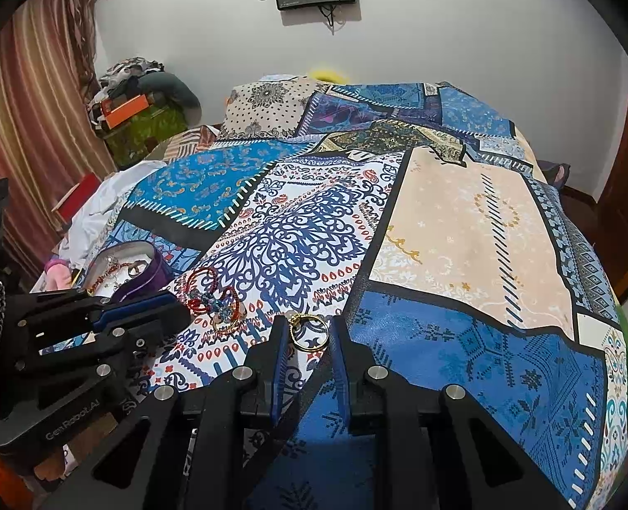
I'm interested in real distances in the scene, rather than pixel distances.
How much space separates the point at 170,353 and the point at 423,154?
288 millimetres

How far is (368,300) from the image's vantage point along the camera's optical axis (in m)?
0.131

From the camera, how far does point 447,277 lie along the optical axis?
0.137 m

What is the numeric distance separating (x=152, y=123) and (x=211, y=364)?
1.670 m

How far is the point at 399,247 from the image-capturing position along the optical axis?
15.9cm

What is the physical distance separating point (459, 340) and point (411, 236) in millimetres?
82

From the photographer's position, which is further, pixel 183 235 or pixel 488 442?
pixel 183 235

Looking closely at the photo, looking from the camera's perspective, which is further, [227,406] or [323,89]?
[323,89]

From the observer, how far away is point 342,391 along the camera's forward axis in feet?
0.244

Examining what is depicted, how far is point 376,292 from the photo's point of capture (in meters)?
0.134

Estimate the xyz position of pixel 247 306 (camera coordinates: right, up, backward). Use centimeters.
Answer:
(-3.8, -2.9, -13.9)

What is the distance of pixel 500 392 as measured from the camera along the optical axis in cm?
7.9

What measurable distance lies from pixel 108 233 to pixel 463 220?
1.515ft

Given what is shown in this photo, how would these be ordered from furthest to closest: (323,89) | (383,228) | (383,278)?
(323,89)
(383,228)
(383,278)

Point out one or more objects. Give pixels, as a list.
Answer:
- gold hoop (311,334)

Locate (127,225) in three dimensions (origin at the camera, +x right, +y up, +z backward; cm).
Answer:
(-24.6, 4.1, -27.2)

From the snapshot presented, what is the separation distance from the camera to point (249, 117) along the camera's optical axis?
0.540 metres

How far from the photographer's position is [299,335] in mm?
123
